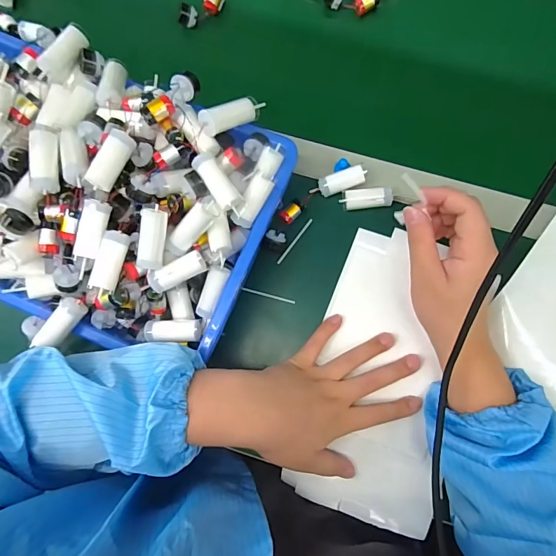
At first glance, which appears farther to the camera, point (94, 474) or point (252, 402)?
point (94, 474)

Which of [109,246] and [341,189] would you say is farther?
[341,189]

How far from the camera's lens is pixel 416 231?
1.086ft

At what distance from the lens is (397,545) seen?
1.118 ft

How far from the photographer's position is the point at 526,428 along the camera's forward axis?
288 mm

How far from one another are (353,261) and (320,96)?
0.279 metres

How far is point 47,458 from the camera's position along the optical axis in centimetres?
29.9

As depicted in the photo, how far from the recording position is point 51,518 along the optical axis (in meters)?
0.255

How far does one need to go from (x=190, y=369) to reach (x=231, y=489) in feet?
0.346

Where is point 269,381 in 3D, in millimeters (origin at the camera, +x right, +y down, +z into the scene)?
(-6, 83, 319)

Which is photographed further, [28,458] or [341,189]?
[341,189]

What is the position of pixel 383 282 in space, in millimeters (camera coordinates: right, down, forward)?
(109, 4, 402)

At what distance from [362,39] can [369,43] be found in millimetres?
12

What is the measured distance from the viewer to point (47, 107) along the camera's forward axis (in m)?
0.382

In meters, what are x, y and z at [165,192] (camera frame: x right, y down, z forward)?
(-0.094, -0.073, 0.356)

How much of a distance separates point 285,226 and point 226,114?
123 mm

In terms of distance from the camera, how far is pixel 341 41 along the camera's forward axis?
515 millimetres

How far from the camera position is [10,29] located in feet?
1.728

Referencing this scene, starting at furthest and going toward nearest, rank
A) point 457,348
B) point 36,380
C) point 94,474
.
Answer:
point 94,474, point 36,380, point 457,348

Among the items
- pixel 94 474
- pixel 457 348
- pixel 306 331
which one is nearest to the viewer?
pixel 457 348

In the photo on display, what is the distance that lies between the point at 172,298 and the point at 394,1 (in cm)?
44.2

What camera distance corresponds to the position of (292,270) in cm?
42.5

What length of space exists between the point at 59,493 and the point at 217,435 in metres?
0.110
